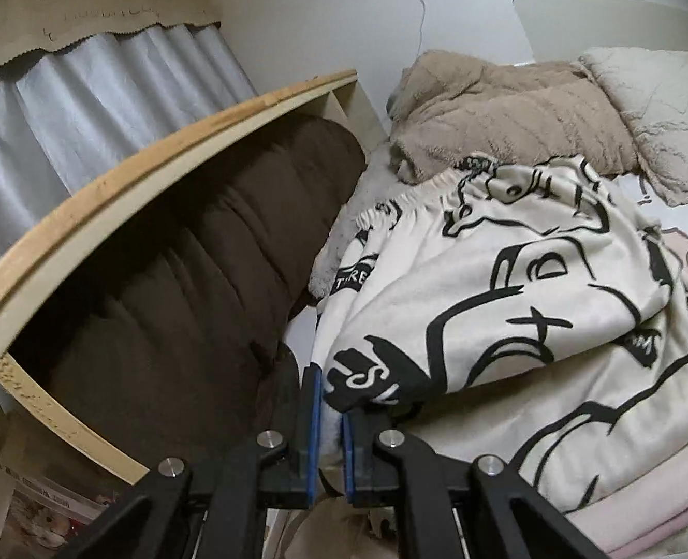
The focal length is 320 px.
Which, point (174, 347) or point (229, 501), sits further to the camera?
point (174, 347)

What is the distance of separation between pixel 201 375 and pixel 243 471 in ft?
0.642

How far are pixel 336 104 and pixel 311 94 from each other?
6.13 inches

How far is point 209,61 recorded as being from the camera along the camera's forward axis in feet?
2.273

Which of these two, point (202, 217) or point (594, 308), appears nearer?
point (594, 308)

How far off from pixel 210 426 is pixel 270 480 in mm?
197

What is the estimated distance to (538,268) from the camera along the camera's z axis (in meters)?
0.106

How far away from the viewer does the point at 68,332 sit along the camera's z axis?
142mm

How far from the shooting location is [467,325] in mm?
95

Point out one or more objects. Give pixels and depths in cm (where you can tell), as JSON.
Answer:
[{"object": "pillow", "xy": [666, 112]}, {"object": "brown cushion", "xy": [186, 293], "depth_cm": 23.9}, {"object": "beige fleece blanket", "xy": [501, 106], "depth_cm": 41.3}, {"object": "wooden rail", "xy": [87, 230], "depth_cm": 14.3}]

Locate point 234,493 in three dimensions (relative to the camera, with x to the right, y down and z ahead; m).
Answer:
(-0.022, 0.044, 0.052)

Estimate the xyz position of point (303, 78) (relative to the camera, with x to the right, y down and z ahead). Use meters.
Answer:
(-0.128, -0.682, 0.907)

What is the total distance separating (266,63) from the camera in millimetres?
883

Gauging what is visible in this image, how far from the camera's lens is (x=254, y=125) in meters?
0.322

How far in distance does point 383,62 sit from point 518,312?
1007mm

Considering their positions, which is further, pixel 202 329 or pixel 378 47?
pixel 378 47

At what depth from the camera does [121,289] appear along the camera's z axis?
0.189m

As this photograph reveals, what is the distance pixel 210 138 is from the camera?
0.252 m
